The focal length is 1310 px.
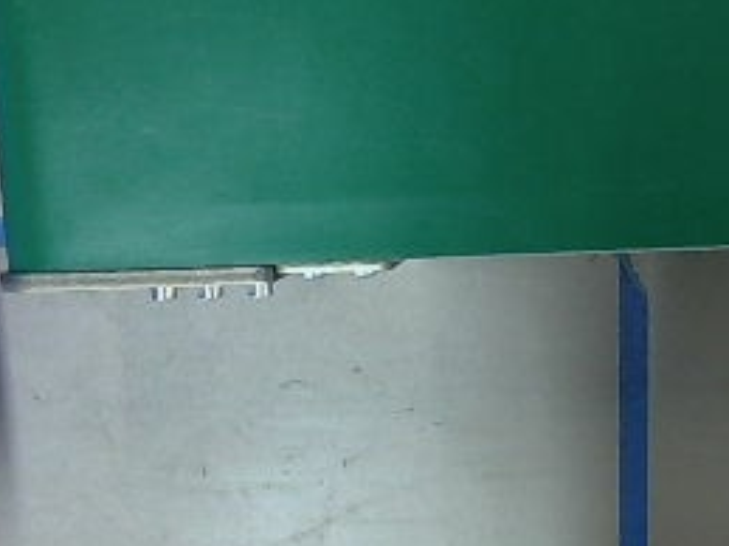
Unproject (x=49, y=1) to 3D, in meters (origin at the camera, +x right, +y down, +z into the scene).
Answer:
(-0.087, -0.075, 0.385)

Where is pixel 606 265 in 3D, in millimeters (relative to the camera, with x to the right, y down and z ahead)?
(82, -3, 438)

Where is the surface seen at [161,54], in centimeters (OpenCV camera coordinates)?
(-5.6, -6.1, 38.2)

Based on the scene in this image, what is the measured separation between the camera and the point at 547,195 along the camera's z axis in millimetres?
369

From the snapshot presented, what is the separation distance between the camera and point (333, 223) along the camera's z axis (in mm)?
378

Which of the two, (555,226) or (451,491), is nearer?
(555,226)

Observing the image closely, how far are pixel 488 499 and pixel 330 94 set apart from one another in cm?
15.8

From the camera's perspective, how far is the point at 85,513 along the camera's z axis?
18.53 inches

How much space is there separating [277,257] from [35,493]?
15.2cm

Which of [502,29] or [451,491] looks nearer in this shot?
[502,29]

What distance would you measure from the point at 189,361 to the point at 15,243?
0.088 m

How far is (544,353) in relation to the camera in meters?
0.444

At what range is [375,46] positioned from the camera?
14.71 inches

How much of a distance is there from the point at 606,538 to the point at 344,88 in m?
0.185

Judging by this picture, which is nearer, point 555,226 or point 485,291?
point 555,226

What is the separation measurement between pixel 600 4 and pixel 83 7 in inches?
5.69

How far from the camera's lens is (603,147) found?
36.6 centimetres

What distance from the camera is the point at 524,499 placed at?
449 mm

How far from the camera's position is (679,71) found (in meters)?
0.362

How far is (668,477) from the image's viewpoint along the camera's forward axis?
0.442 m

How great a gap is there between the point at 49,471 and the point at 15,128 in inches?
5.41
